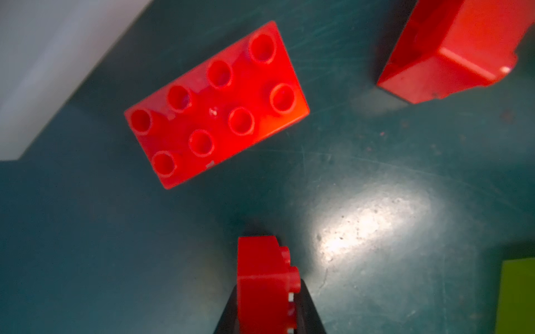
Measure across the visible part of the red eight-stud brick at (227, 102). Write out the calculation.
Actual span ≈ 7.0 cm
Opposite edges: (143, 149), (293, 66)
Span in pixels = √((293 - 143)² + (149 - 66)²) = 171 px
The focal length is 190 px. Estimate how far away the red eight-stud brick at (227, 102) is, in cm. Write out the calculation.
Distance from the camera = focal length · actual span / span in pixels = 190 · 7.0 / 171 = 7.8 cm
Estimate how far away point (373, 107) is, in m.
0.084
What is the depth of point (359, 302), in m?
0.103
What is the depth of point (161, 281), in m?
0.105
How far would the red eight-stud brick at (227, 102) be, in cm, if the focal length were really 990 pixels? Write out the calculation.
Distance from the camera = focal length · actual span / span in pixels = 990 · 7.0 / 171 = 40.5 cm
